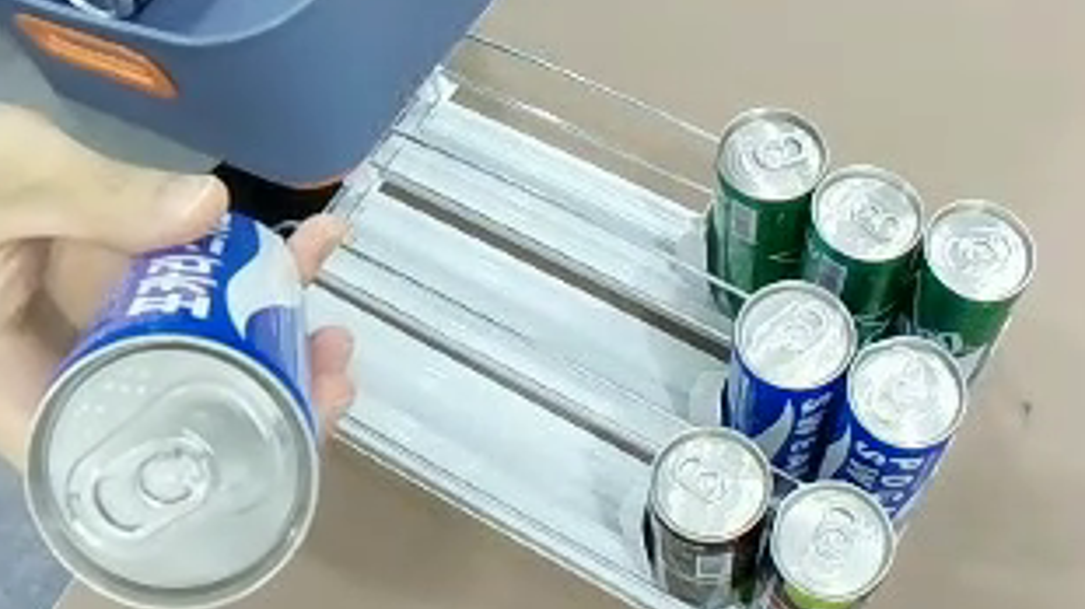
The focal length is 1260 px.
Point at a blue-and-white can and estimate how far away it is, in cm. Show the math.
Position in the image: (901, 414)
Edge pixels: (861, 483), (930, 346)
Apparent span = sqrt((930 - 861)**2 + (483 - 346)**2) = 153 px
True span ~ 6.7 cm
Depth = focal length * true span / apparent span = 1260 * 6.7 / 153 = 55.2 cm
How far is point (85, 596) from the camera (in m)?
0.658
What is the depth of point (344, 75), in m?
0.461
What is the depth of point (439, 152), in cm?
74.1
